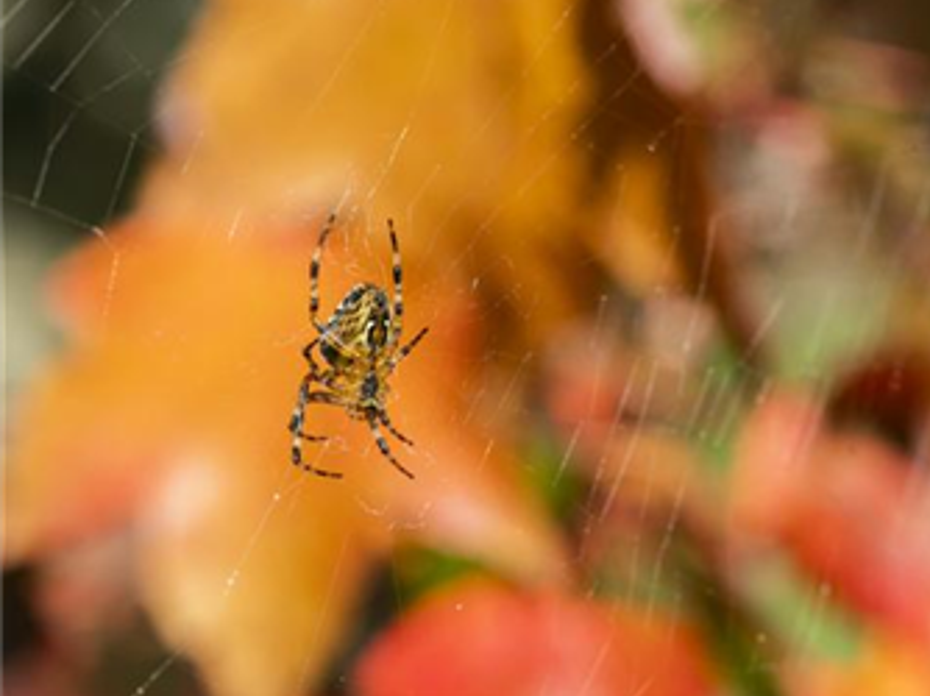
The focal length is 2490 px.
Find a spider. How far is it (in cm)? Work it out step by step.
Pixel: (355, 357)
Edge pixels: (338, 480), (388, 221)
Span in the image = sqrt((388 - 338)^2 + (480 - 221)^2) = 264 px
Real span: about 3.1 cm
Distance = focal length * real span / span in the image = 2490 * 3.1 / 264 = 29.2 cm
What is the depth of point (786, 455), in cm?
28.6
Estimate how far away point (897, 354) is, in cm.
29.7
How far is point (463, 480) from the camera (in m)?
0.273
